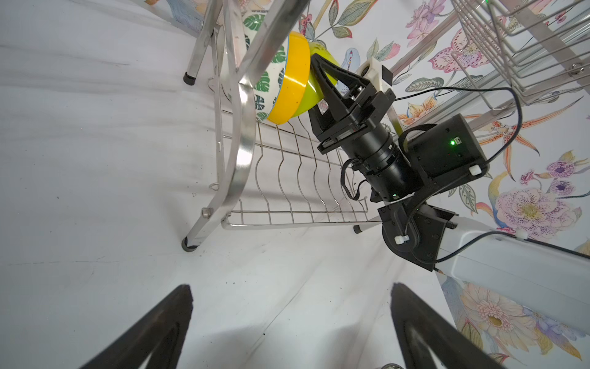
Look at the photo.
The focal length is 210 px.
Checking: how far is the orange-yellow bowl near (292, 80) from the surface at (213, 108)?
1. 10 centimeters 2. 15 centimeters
2.
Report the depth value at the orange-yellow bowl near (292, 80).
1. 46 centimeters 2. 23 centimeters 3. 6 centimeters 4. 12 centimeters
2.
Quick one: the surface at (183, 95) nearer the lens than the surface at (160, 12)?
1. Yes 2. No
1.
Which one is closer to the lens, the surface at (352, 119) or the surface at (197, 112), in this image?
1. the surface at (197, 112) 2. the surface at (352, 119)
2.
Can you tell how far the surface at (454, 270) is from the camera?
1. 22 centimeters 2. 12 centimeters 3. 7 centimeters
1.
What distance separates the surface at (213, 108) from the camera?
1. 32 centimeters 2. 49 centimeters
1.
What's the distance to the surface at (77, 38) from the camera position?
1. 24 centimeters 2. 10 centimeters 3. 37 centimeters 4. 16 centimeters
1.
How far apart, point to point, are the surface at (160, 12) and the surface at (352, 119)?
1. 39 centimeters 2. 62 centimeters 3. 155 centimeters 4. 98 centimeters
1.
